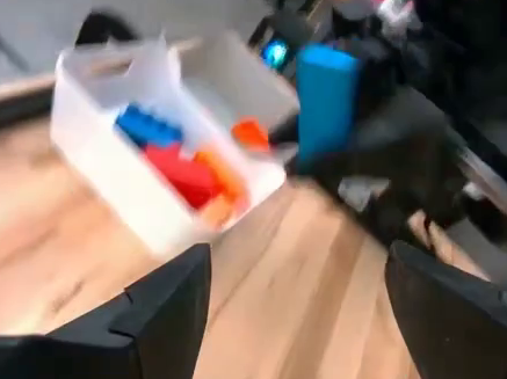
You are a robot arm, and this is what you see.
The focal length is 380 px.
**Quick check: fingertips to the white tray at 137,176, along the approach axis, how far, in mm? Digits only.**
180

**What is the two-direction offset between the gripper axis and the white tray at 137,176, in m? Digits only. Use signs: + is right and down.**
-0.107, 0.029

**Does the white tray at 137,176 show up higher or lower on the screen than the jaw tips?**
higher

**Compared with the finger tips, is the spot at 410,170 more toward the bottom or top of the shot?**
top

